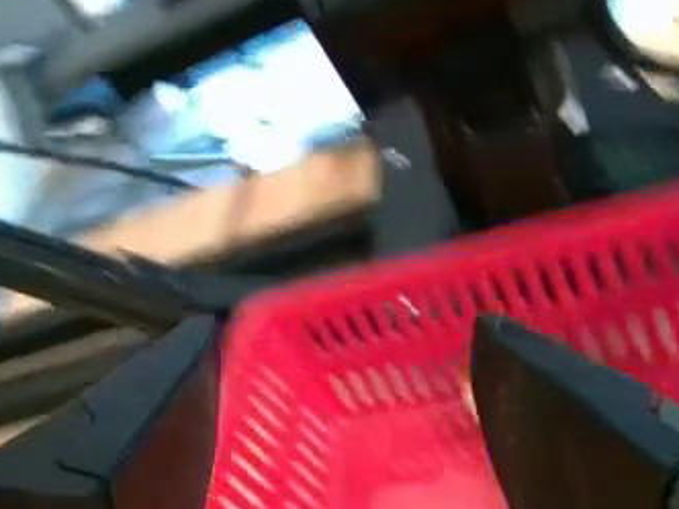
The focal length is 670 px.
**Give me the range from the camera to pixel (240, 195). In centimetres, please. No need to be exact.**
43

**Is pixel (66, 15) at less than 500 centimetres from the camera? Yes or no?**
Yes.

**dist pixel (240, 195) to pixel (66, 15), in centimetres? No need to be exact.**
223

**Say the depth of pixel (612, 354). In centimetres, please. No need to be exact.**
21

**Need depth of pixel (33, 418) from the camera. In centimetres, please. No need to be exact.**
33

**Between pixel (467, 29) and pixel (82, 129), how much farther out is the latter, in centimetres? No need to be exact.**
196

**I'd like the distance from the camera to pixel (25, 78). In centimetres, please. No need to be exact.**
205

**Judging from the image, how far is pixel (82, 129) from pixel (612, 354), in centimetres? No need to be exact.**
221

